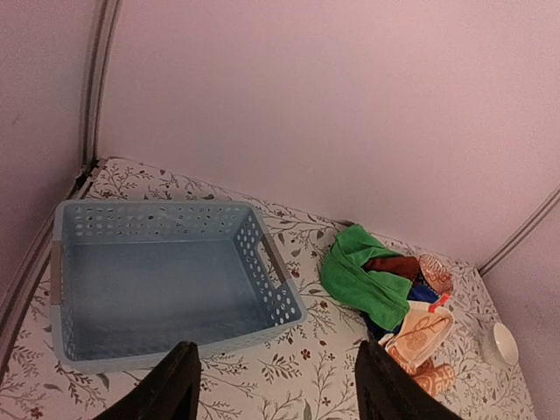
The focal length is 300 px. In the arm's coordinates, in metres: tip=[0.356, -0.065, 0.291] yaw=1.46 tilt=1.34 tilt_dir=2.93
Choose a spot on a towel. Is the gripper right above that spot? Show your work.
Towel: pixel (378, 293)
Going straight down, the gripper lands: below the picture
Error right in the picture ≈ 0.272 m
Error up in the picture ≈ 0.218 m
Picture right, in the arm's axes = (cos(yaw), sin(yaw)) = (cos(1.46), sin(1.46)) = (0.111, 0.994)
Picture up, in the arm's axes = (-sin(yaw), cos(yaw)) = (-0.994, 0.111)
Move = error right · picture right + error up · picture up = 0.272 · (0.111, 0.994) + 0.218 · (-0.994, 0.111) = (-0.186, 0.295) m
Target = tip + move = (0.356, -0.065) + (-0.186, 0.295) = (0.170, 0.230) m
Distance to move = √((-0.186)² + 0.295²) = 0.349 m
Lined up (within 0.02 m)? 0.349 ≥ 0.02, so no
